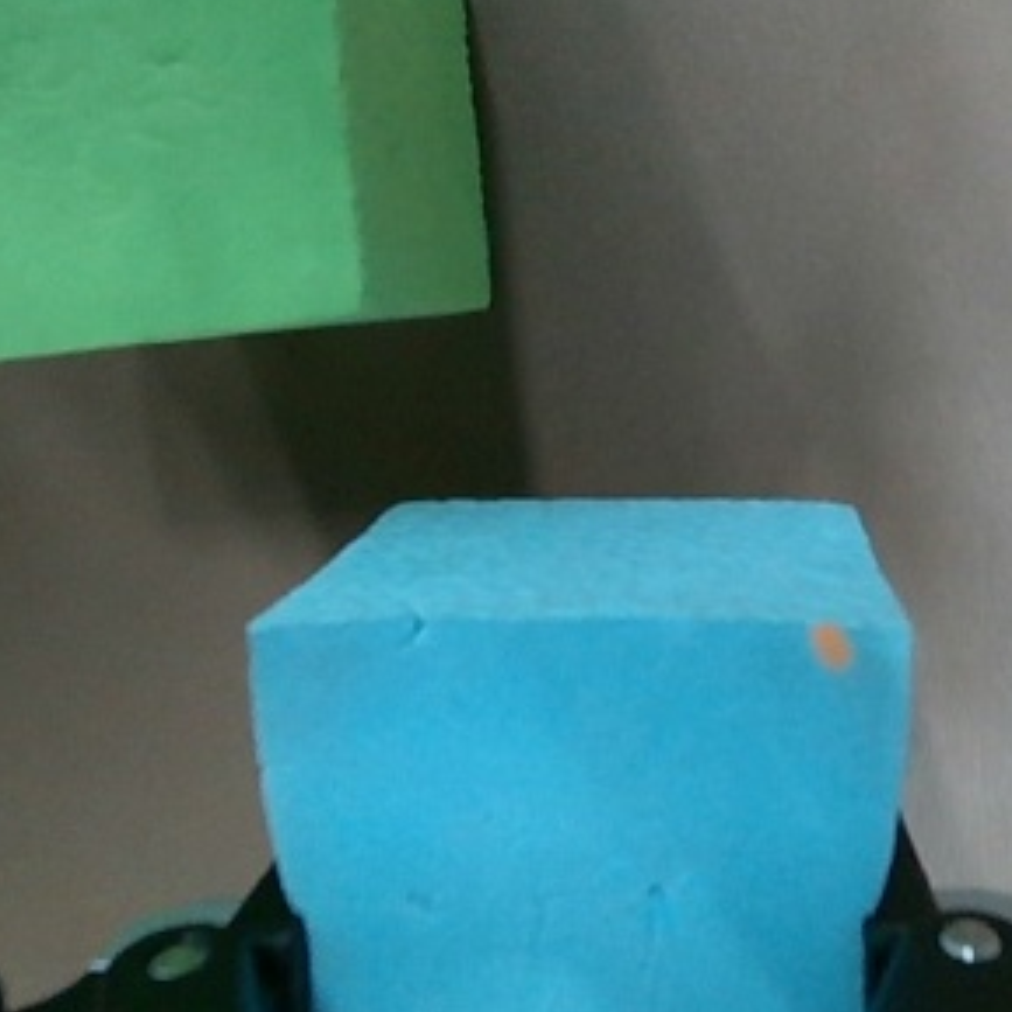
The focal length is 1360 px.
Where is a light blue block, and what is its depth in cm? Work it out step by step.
Location: (579, 744)
Endpoints: (271, 828), (891, 828)
Size in pixels = 891 - 271 = 620 px
Real size ≈ 5.4 cm
Depth = focal length × real size / size in pixels = 1360 × 5.4 / 620 = 11.8 cm
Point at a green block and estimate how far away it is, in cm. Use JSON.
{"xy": [169, 36], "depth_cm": 15.4}
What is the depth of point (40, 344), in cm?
15.7
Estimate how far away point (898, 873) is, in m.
0.13
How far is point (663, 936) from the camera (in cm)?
11.6
